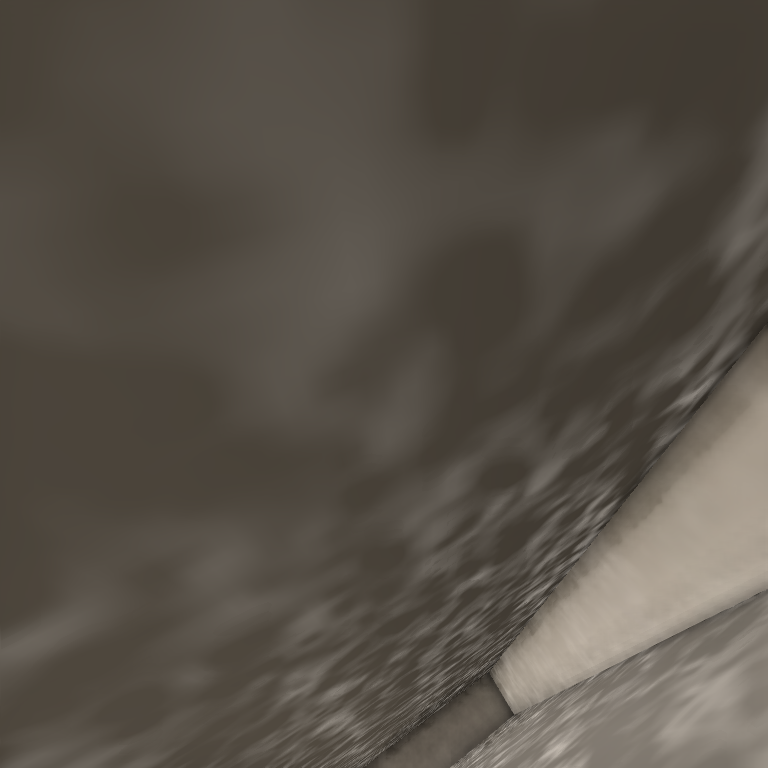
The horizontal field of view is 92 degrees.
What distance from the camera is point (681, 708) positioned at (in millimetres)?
211

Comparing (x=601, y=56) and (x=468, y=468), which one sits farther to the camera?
(x=468, y=468)

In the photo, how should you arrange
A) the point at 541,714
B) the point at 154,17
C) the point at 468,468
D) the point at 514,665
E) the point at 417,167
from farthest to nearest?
the point at 514,665 → the point at 541,714 → the point at 468,468 → the point at 417,167 → the point at 154,17

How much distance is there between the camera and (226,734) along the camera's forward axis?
225 millimetres

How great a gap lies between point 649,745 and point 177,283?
30.4 centimetres

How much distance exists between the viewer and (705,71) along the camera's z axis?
0.088 m

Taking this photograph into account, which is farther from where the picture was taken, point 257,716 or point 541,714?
point 541,714

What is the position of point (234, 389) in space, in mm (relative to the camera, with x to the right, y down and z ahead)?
(-32, 1, 78)

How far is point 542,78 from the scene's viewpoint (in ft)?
0.227

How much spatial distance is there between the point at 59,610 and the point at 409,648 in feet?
1.059

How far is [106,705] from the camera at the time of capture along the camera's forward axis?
0.437 feet

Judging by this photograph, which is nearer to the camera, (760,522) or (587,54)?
(587,54)

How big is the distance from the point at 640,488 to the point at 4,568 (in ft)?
1.576

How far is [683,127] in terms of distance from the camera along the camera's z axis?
96mm

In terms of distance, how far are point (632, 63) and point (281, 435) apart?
0.112m

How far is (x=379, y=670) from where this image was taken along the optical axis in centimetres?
33.1

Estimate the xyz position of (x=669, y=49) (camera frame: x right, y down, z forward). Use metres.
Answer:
(0.061, -0.072, 0.079)

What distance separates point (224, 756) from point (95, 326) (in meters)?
0.336

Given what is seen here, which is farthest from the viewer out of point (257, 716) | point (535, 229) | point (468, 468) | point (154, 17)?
point (257, 716)

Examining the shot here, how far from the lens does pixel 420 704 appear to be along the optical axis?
728 millimetres

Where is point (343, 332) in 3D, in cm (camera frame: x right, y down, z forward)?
(-0.9, -1.2, 8.3)

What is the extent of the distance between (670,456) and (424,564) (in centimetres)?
28.7

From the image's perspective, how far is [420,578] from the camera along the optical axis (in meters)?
0.223
